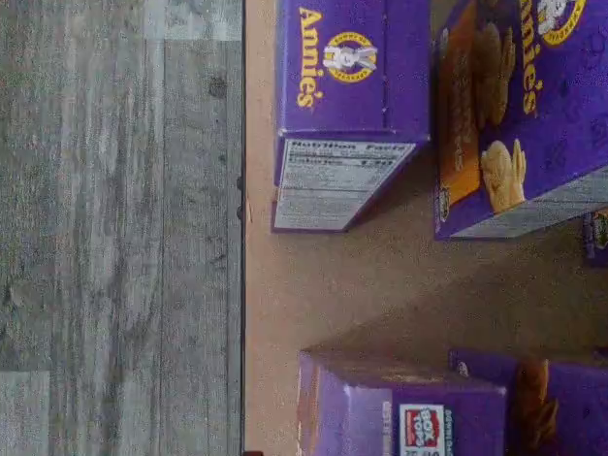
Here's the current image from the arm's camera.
> I need to know which of the surface at <251, 168> and the surface at <500, 146> is farther from the camera.
surface at <251, 168>
> Which of the surface at <190, 151> or the surface at <373, 438> is the shorter distance from the camera?
surface at <373, 438>
> Less than 40 inches between the lens and the surface at <212, 115>? Write 1 for yes and 0 for no.
1
> depth of the surface at <393, 157>
Give it in inches. Number only.
7.8
> For this image, determine the depth of the surface at <254, 299>. Give it in inches. Number only.
14.5
